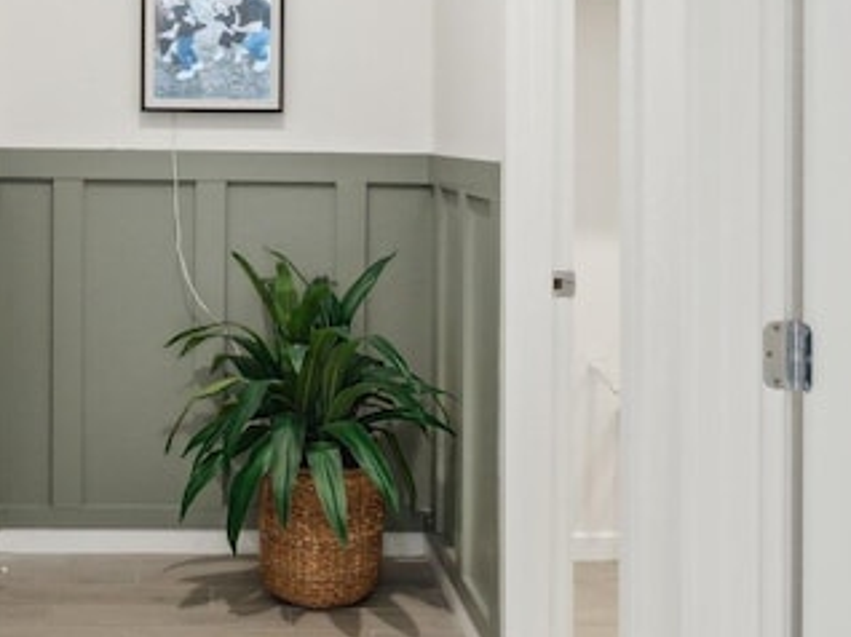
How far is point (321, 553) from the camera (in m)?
3.740
